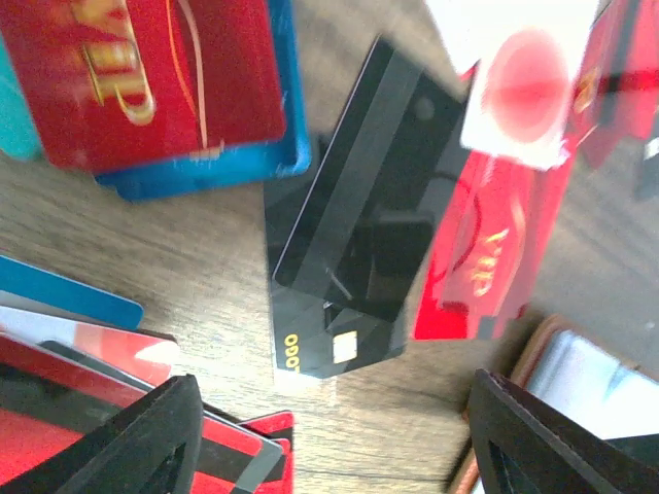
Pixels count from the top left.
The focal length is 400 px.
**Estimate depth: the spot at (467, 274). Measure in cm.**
16.7

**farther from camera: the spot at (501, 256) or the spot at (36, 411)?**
spot at (501, 256)

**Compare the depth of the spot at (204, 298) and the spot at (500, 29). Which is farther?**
spot at (500, 29)

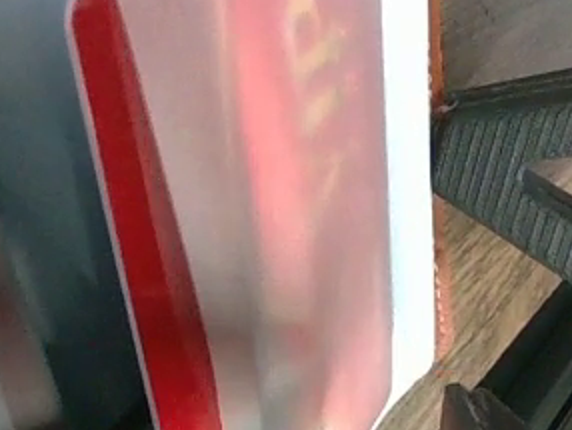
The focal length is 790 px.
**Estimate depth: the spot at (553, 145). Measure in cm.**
12.5

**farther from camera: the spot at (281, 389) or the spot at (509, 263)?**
spot at (509, 263)

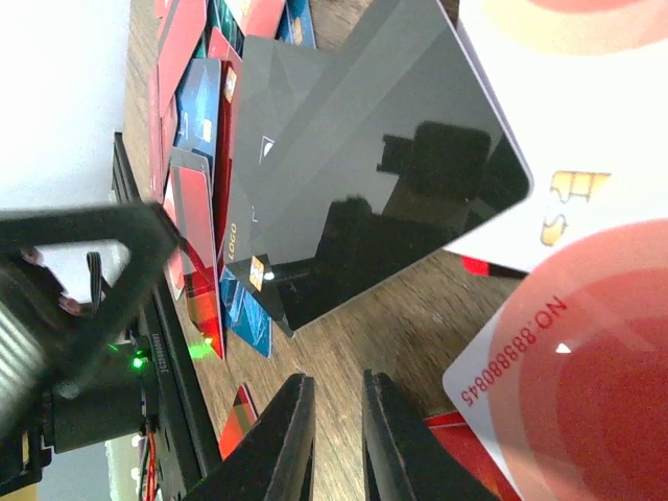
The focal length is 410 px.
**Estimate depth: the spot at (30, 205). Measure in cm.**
48.0

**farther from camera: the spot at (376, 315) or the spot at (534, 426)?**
spot at (376, 315)

